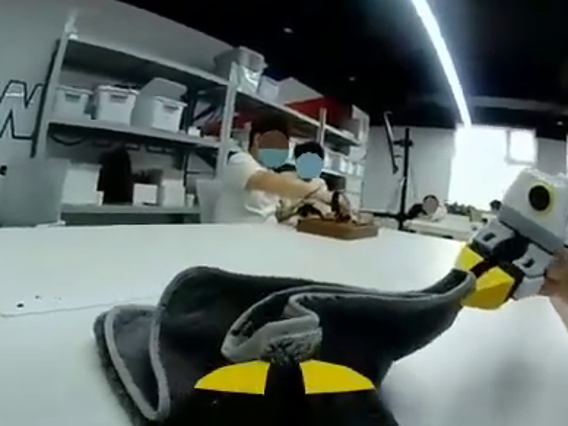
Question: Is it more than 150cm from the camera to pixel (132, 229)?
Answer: No

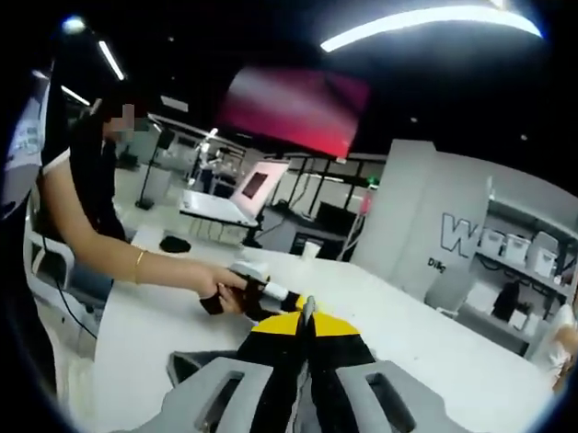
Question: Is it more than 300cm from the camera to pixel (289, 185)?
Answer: Yes

